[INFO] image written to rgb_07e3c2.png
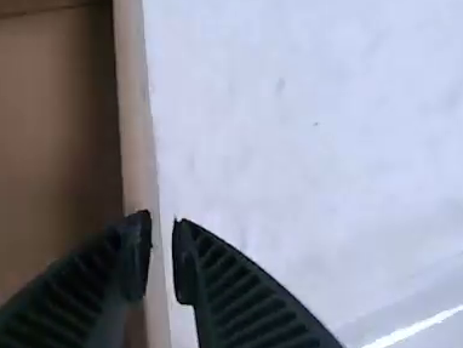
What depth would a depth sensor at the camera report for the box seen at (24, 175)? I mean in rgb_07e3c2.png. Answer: 0.217 m
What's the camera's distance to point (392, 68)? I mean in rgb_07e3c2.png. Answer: 0.230 m
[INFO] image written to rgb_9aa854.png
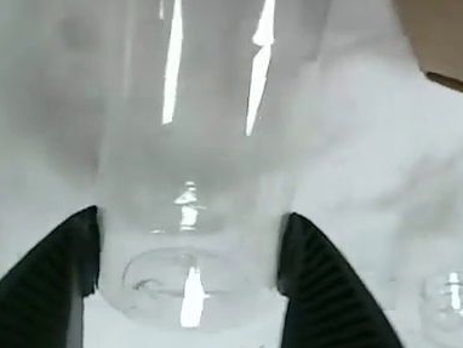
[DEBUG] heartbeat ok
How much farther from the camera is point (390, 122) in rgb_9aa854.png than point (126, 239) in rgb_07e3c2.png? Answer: 0.032 m
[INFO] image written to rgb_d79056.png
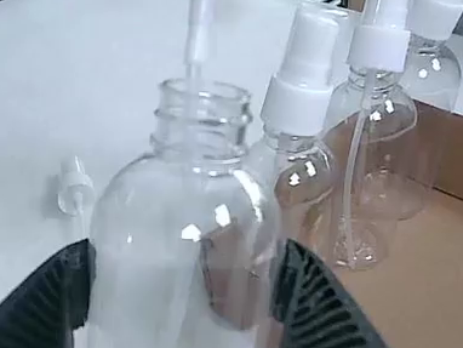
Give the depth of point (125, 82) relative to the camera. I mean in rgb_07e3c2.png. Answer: 0.174 m
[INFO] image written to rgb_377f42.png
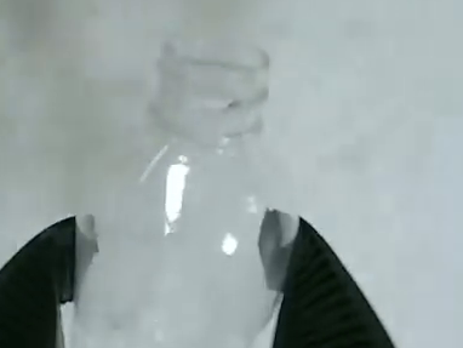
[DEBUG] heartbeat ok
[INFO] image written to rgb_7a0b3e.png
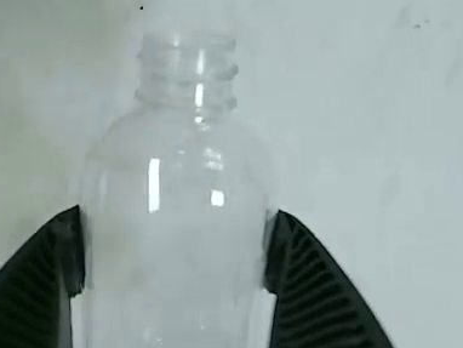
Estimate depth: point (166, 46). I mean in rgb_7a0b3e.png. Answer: 0.171 m
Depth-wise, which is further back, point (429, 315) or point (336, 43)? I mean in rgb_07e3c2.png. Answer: point (336, 43)
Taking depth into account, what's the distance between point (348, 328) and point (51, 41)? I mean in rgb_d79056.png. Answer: 0.523 m
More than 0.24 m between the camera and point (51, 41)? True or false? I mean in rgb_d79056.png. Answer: true
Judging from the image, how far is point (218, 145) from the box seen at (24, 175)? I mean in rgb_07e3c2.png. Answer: 0.080 m
